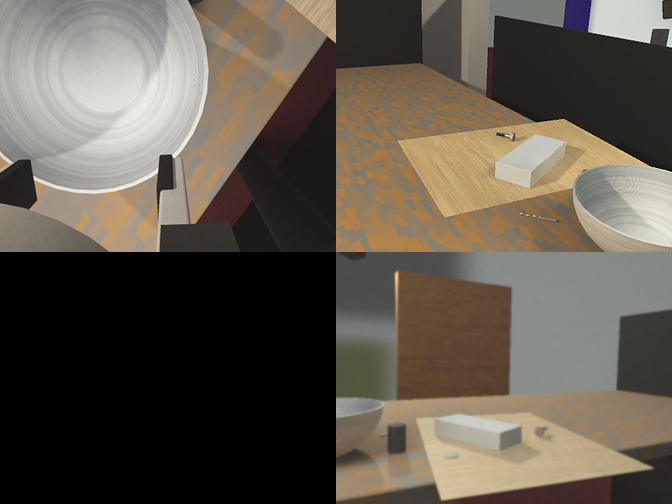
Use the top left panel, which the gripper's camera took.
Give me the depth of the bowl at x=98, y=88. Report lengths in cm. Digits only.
28.5
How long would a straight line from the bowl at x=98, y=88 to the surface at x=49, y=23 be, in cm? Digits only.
7.5
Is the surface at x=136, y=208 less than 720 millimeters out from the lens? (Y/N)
Y.
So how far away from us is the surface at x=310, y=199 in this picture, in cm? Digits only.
70.6
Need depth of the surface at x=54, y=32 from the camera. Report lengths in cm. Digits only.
26.7
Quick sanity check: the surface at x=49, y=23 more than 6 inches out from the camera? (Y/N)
Y.
